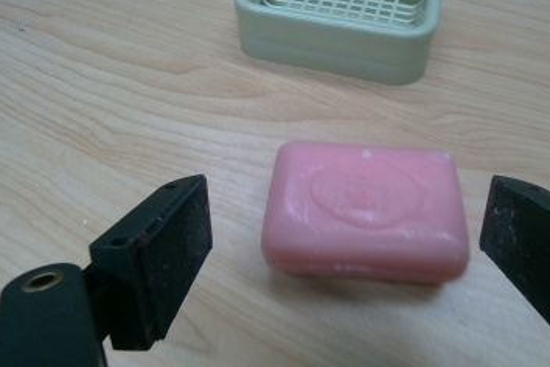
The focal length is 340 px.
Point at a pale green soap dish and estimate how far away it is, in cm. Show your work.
Pixel: (358, 36)
Edge pixels: (240, 38), (431, 38)
Span in pixels = 431 − 240 = 191 px
Physical span ≈ 11.3 cm
Distance from the camera = focal length × physical span / span in pixels = 340 × 11.3 / 191 = 20.1 cm
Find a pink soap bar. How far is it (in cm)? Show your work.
Pixel: (365, 216)
Edge pixels: (267, 204), (464, 219)
Span in pixels = √((464 − 267)² + (219 − 204)²) = 198 px
Physical span ≈ 7.4 cm
Distance from the camera = focal length × physical span / span in pixels = 340 × 7.4 / 198 = 12.7 cm
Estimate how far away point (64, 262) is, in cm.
14.3
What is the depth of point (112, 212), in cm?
15.6
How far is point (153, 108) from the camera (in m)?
0.193
